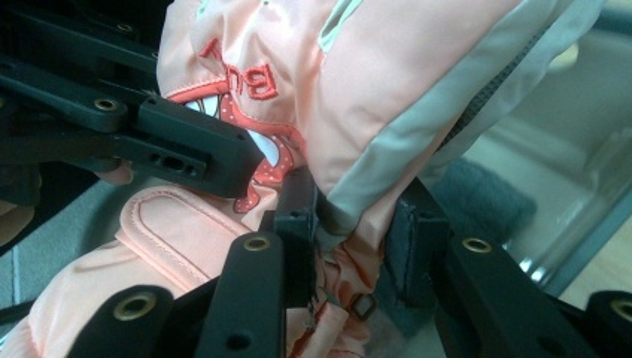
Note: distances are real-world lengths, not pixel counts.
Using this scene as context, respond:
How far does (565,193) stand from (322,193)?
0.178 m

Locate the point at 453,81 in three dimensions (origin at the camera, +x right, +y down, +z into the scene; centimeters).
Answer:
(2.7, -1.9, 6.3)

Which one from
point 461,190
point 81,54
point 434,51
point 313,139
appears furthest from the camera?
point 461,190

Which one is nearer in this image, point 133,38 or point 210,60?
point 210,60

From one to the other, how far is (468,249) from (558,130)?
18.4 centimetres

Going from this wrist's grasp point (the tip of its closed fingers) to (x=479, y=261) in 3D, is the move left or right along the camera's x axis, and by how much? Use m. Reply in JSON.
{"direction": "right", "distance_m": 0.024}

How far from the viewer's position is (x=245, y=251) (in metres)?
0.065

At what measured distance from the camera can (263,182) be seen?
0.092 meters

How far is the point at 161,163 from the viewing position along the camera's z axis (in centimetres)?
8.0

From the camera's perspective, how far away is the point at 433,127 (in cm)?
6.9

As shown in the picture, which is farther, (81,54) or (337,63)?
(81,54)

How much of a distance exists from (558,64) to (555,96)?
2.1cm

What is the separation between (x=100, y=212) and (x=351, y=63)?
0.191 m

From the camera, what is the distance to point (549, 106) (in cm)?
19.4

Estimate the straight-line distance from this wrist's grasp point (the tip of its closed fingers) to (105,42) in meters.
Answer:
0.101

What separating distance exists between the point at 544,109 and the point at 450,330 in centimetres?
18.7

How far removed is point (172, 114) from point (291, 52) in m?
0.034

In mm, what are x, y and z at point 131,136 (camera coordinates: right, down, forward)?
(-53, -12, 93)

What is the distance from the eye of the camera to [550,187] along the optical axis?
0.194 m

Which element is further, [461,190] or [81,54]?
[461,190]

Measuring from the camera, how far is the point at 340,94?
0.073m

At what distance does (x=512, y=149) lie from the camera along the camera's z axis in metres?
0.213

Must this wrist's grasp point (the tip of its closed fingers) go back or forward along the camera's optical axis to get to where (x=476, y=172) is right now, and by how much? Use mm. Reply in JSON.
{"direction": "forward", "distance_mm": 98}

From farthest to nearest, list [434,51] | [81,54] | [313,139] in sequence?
1. [81,54]
2. [313,139]
3. [434,51]

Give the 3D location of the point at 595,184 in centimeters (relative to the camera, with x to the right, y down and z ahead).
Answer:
(16.3, 0.3, 18.7)

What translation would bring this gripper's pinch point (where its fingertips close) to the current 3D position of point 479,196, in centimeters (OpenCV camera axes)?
(9.4, 0.4, 9.0)

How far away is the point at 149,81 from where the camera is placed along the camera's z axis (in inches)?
5.08
